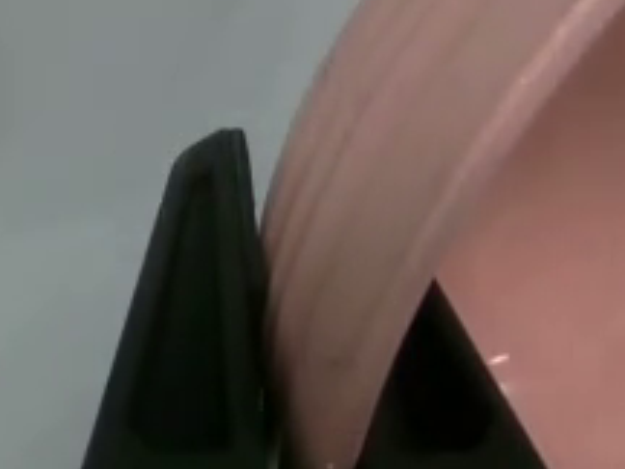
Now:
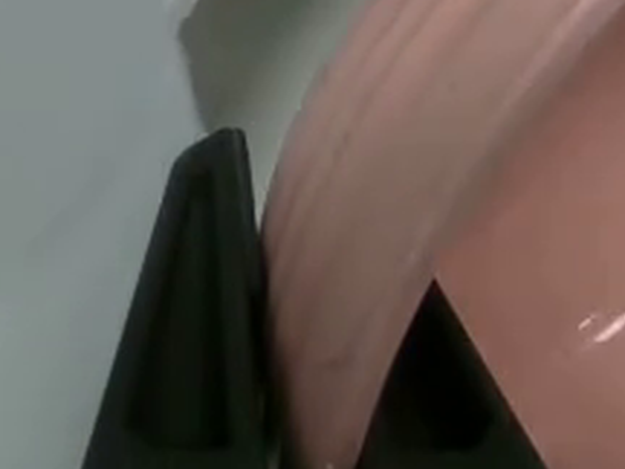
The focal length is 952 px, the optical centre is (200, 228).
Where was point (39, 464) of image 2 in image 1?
[83, 397]
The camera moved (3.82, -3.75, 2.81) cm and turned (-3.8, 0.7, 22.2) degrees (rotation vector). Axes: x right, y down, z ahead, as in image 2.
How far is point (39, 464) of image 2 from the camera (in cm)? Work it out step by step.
Same point in image 1: (83, 397)
Lens distortion: small
With the camera's turn undone = (83, 397) rotated by (3.8, -0.7, -22.2) degrees = (133, 368)
Shift in y = 368 - 464 = -96 px
Pixels from centre = 368 - 228 = 140 px
Depth = (focal length * move down - pixels from centre * move ahead) / shift = (952 * (-3.75) - 140 * 2.81) / (-96) = (-3570 - 393.4) / (-96) = -3963.4 / (-96) = 41.3 cm
